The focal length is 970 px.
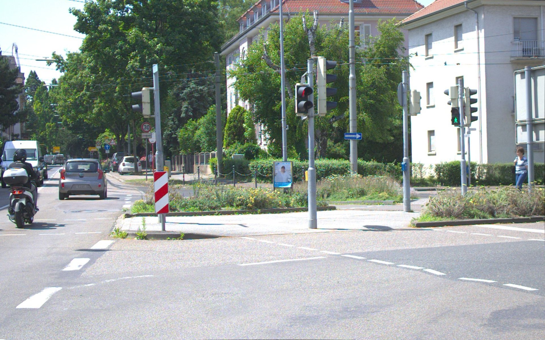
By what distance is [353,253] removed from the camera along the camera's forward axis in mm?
14670

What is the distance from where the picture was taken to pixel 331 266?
13.0 m

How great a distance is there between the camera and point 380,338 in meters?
7.95

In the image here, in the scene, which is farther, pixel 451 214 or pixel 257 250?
pixel 451 214

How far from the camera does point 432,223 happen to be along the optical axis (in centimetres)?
1957

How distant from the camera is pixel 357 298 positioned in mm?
10126

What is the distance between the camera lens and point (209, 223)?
20.6 meters

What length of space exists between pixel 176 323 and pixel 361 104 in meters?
37.3

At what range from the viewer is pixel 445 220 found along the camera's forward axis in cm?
1989

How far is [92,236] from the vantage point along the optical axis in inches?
704

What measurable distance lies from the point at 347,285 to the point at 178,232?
6.74 metres

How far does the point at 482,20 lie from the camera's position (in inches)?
2083

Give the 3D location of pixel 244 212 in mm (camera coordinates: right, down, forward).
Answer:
(-627, 1091, 23420)

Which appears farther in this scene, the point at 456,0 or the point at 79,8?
the point at 456,0

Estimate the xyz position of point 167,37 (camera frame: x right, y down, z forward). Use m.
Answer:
(-5.55, -6.87, 52.14)

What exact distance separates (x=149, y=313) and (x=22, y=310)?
1.25 metres

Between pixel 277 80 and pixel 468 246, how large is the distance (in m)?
39.4

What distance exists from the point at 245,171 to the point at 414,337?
4695 centimetres

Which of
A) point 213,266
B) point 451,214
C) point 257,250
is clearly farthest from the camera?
point 451,214

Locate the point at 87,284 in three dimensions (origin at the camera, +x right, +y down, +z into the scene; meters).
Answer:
(-2.13, 1.36, 11.25)

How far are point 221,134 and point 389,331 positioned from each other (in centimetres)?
6315

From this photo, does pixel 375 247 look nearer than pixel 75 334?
No

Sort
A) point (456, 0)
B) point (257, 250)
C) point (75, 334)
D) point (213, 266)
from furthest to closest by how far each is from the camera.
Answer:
point (456, 0)
point (257, 250)
point (213, 266)
point (75, 334)
